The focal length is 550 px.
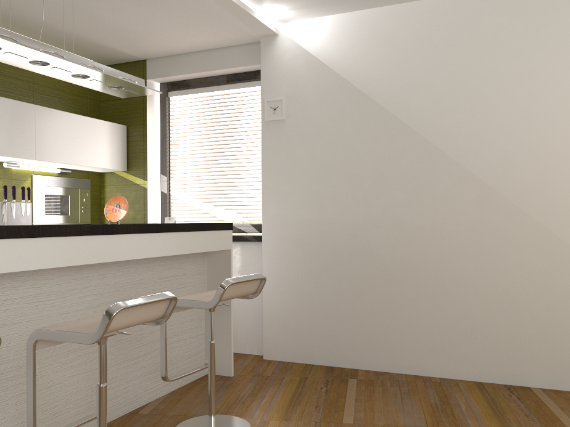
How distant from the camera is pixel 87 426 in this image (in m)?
2.97

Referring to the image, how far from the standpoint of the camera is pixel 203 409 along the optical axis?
10.9 feet

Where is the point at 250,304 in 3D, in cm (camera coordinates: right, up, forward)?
(-29, -78, 469)

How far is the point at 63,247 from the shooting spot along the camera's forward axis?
2.58 metres

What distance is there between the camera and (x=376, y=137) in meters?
4.14

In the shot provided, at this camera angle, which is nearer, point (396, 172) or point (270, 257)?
point (396, 172)

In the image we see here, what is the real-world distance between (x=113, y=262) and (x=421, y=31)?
2697mm

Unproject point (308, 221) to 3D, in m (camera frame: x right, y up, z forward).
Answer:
(0.19, -0.06, 4.36)

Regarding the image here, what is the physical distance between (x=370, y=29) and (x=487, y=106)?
3.48 feet

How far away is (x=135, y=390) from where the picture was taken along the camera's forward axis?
334cm

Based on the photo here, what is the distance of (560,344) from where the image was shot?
3623mm

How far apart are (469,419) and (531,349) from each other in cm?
89

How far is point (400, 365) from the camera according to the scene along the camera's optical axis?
4052 mm

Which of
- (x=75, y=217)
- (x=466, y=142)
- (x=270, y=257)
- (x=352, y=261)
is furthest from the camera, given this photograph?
(x=75, y=217)

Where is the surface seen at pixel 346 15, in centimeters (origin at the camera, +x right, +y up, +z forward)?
(47, 154, 424)

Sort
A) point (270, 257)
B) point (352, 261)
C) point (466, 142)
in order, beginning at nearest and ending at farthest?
1. point (466, 142)
2. point (352, 261)
3. point (270, 257)

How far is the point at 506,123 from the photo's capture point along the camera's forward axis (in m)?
3.77

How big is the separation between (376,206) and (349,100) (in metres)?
0.85

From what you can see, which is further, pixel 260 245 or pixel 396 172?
pixel 260 245

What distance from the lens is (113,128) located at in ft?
16.6

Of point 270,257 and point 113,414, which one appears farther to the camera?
point 270,257

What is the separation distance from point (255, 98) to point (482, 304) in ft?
8.47

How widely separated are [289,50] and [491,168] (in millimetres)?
1845
